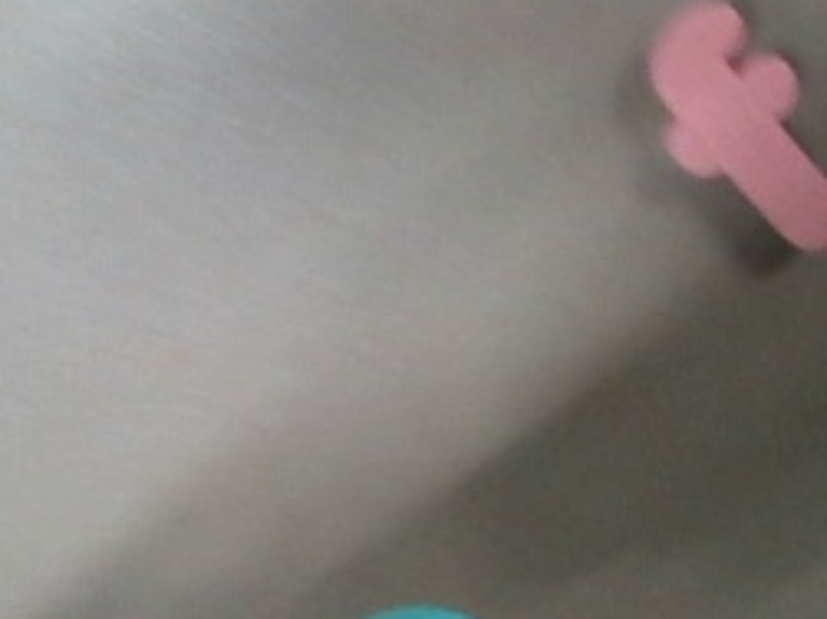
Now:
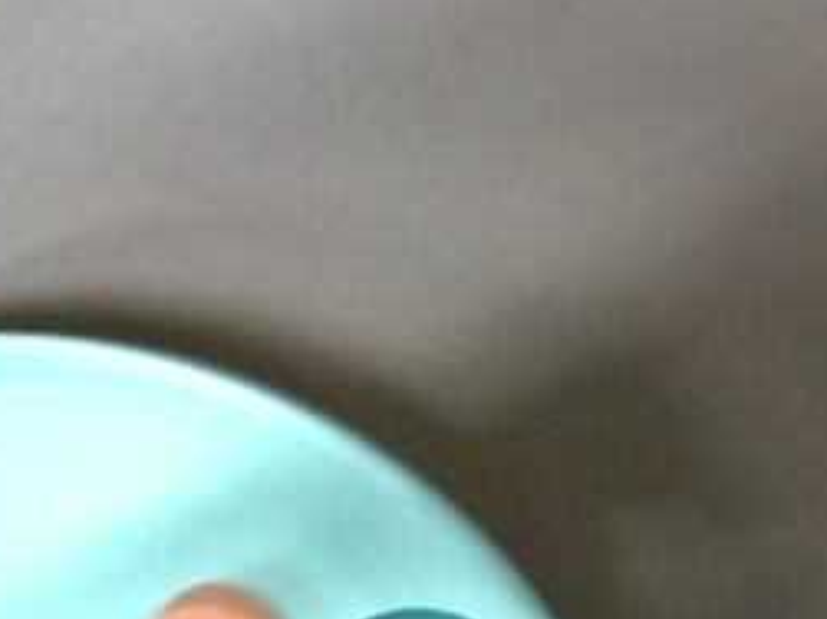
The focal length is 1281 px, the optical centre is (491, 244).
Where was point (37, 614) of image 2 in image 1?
out of view
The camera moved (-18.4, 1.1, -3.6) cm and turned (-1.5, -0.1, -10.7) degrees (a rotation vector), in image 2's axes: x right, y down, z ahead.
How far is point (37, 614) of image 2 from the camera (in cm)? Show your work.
Match in image 1: out of view, so can't triangulate
Depth: about 23.3 cm
